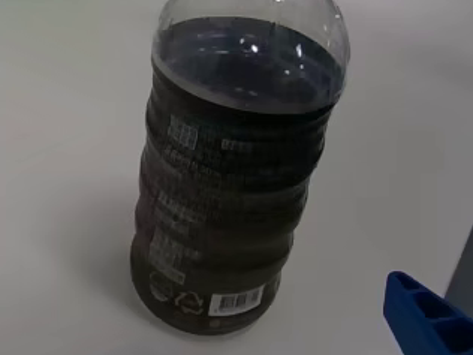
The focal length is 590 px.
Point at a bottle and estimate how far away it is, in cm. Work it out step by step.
Location: (243, 140)
Edge pixels: (151, 83), (331, 115)
Apparent span = √((331 − 151)² + (115 − 83)²) = 183 px
Real span ≈ 6.3 cm
Depth = focal length × real span / apparent span = 590 × 6.3 / 183 = 20.3 cm
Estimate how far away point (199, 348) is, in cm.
25.0
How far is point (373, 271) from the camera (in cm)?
29.8
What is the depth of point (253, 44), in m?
0.18
